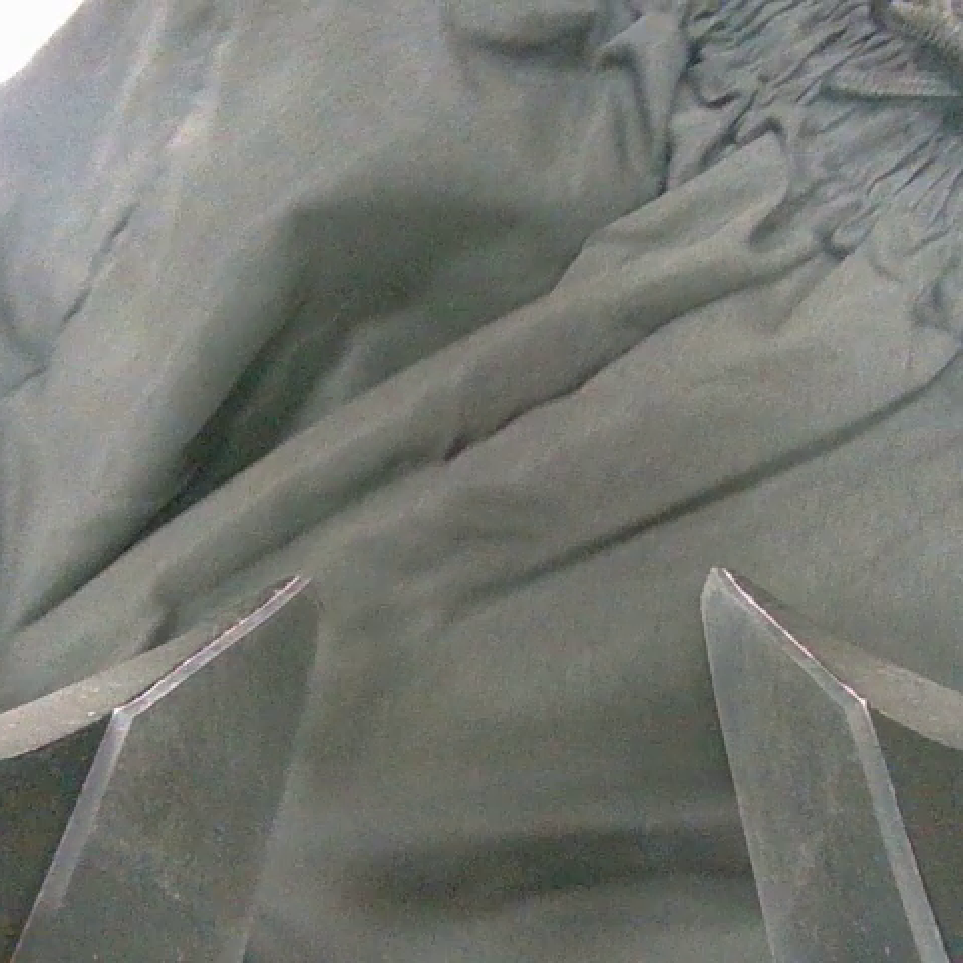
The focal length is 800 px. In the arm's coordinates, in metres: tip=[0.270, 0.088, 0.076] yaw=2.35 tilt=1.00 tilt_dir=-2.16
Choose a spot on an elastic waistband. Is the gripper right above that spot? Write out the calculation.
Elastic waistband: at (923, 155)
Going straight down, the gripper lands at: (570, 583)
Error right in the picture ~ 0.084 m
Error up in the picture ~ 0.101 m
Picture right, in the arm's axes = (cos(yaw), sin(yaw)) = (cos(2.35), sin(2.35)) = (-0.703, 0.711)
Picture up, in the arm's axes = (-sin(yaw), cos(yaw)) = (-0.711, -0.703)
Move = error right * picture right + error up * picture up = 0.084 * (-0.703, 0.711) + 0.101 * (-0.711, -0.703) = (-0.131, -0.011) m
Target = tip + move = (0.270, 0.088) + (-0.131, -0.011) = (0.139, 0.077) m
Length of the move = sqrt((-0.131)**2 + (-0.011)**2) = 0.131 m
Lined up (within 0.02 m)? 0.131 >= 0.02, so no
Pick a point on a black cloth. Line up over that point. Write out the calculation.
Black cloth: at (749, 305)
Going straight down, the gripper lands at: (570, 583)
Error right in the picture ~ 0.043 m
Error up in the picture ~ 0.067 m
Picture right, in the arm's axes = (cos(yaw), sin(yaw)) = (cos(2.35), sin(2.35)) = (-0.703, 0.711)
Picture up, in the arm's axes = (-sin(yaw), cos(yaw)) = (-0.711, -0.703)
Move = error right * picture right + error up * picture up = 0.043 * (-0.703, 0.711) + 0.067 * (-0.711, -0.703) = (-0.078, -0.017) m
Target = tip + move = (0.270, 0.088) + (-0.078, -0.017) = (0.192, 0.071) m
Length of the move = sqrt((-0.078)**2 + (-0.017)**2) = 0.080 m
Lined up to begin with (within 0.02 m)? 0.080 >= 0.02, so no
